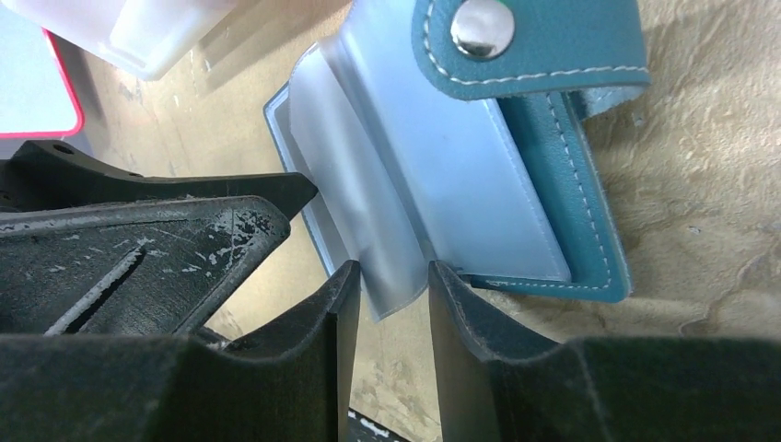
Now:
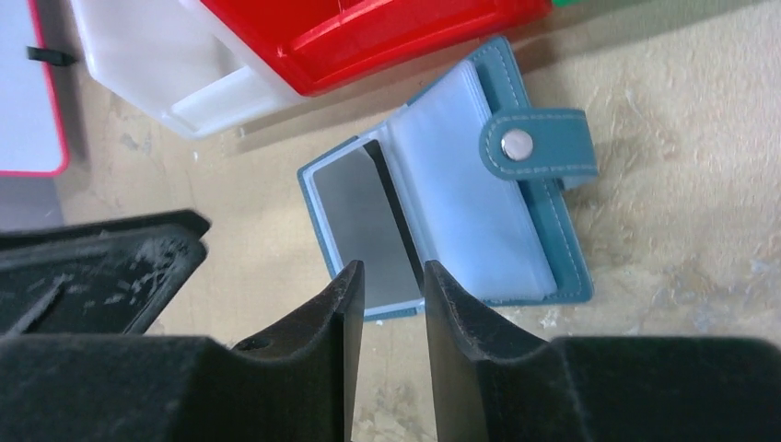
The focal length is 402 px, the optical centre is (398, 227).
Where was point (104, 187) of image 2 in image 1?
[120, 143]
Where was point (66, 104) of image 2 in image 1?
[72, 57]
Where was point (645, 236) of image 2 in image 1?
[731, 167]
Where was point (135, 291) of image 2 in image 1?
moved
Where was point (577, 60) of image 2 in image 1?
out of view
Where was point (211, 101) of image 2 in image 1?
[138, 24]
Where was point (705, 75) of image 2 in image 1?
out of view
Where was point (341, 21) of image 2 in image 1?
out of view
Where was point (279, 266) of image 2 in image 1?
hidden
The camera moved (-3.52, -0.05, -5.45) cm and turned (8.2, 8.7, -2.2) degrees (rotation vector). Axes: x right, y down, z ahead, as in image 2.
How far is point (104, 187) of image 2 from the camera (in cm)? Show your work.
Same point in image 1: (120, 143)
Lens distortion: small
With the camera's turn undone = (120, 143) rotated by (-8.2, -8.7, 2.2) degrees = (29, 182)
Shift in x = 29 - 104 = -75 px
Pixels from centre = 29 - 398 = -369 px
Depth = (focal length · move right - pixels from centre · move ahead) / shift = (402 · (-3.52) - (-369) · (-5.45)) / (-75) = (-1415.04 - 2011.05) / (-75) = -3426.09 / (-75) = 45.7 cm
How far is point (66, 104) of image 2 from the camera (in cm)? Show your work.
Same point in image 1: (72, 57)
Lens distortion: small
With the camera's turn undone = (72, 57) rotated by (-8.2, -8.7, 2.2) degrees = (-14, 88)
Shift in x = -14 - 66 = -80 px
Pixels from centre = -14 - 398 = -412 px
Depth = (focal length · move right - pixels from centre · move ahead) / shift = (402 · (-3.52) - (-412) · (-5.45)) / (-80) = (-1415.04 - 2245.4) / (-80) = -3660.44 / (-80) = 45.8 cm
